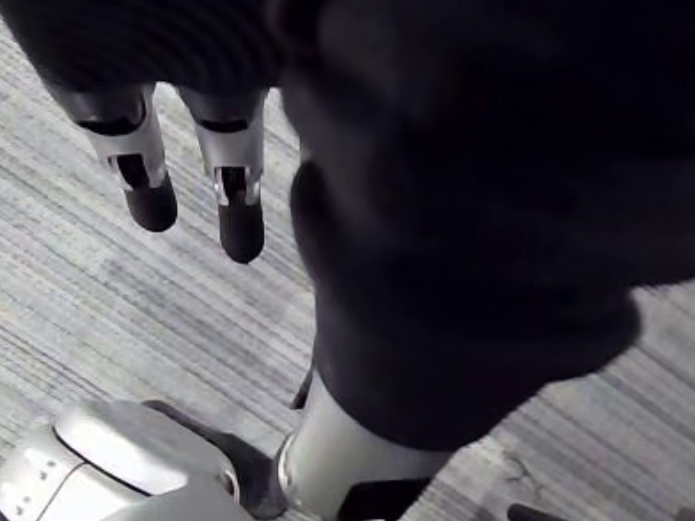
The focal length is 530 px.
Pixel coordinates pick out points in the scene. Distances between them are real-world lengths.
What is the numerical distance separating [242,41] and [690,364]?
2.607 ft

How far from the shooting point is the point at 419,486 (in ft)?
0.411

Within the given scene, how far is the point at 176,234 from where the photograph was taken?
59.5cm

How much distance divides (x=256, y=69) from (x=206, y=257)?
1.751ft

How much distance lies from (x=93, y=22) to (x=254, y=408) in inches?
21.46

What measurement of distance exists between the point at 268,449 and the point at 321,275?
1.805 feet

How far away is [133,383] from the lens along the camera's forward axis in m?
0.558

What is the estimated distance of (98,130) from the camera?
0.134 m

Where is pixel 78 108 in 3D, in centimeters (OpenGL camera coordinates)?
(-5.7, 3.2, -11.3)

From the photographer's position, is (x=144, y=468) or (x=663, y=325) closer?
(x=144, y=468)

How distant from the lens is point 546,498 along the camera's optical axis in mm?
639

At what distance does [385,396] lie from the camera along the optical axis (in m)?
0.086

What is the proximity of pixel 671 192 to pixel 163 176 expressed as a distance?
0.502ft

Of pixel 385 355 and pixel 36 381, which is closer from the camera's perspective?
pixel 385 355

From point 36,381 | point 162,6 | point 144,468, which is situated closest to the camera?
point 162,6

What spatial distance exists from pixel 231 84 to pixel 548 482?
0.682 metres

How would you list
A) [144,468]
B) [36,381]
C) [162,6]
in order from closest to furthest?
1. [162,6]
2. [144,468]
3. [36,381]

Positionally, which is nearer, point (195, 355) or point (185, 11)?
point (185, 11)

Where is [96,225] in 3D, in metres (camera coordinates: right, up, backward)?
(-0.278, 0.037, -0.580)

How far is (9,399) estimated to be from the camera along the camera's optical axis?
53.3 centimetres

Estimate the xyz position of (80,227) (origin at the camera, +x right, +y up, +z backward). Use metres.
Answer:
(-0.294, 0.035, -0.577)

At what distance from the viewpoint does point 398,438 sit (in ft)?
0.323

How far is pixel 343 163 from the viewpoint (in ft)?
0.218
